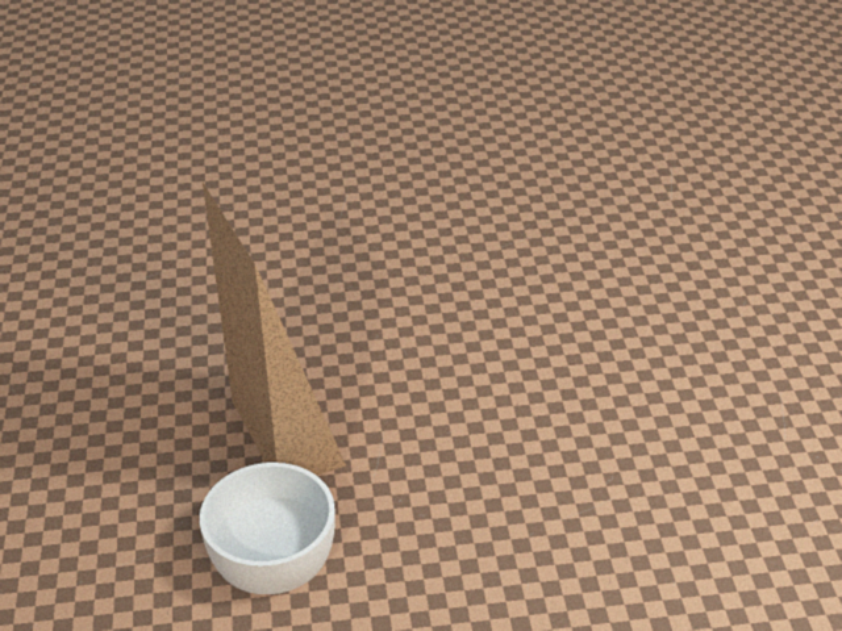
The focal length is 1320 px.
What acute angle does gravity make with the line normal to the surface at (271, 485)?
Roughly 83°
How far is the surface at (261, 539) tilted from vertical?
Roughly 90°
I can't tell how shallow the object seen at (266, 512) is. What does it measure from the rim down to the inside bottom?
Roughly 24 millimeters
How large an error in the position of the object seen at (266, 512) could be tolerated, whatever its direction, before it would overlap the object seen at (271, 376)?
Roughly 7 millimeters
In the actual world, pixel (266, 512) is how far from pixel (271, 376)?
Roughly 88 millimeters
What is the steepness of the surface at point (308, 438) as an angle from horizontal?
Roughly 90°
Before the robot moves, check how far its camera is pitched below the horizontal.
Roughly 41°
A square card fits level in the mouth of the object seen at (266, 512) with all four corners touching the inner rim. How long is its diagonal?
Roughly 69 millimeters
